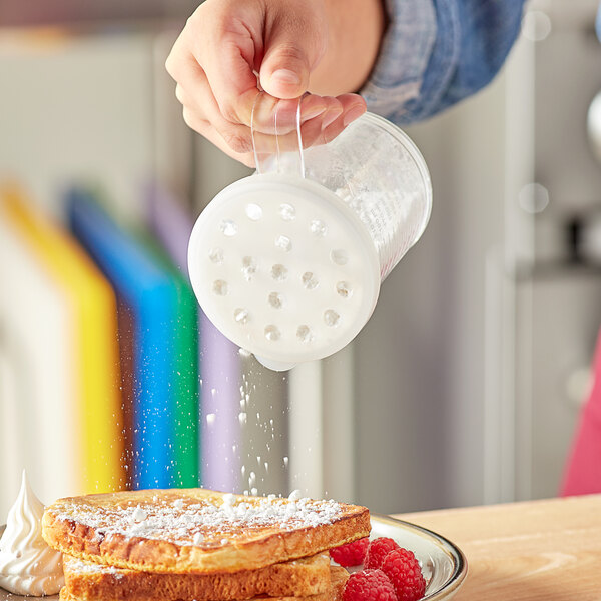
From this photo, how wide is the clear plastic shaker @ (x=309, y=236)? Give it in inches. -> 2.9 inches
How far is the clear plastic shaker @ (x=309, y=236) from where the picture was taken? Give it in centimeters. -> Somewhere near 59.8 centimeters.
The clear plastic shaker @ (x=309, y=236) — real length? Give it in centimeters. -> Roughly 10.9 centimeters at its longest.
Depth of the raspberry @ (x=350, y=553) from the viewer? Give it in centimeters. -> Maybe 67.7 centimeters.
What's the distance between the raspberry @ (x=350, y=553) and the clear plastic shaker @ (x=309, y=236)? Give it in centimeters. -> About 16.1 centimeters apart.
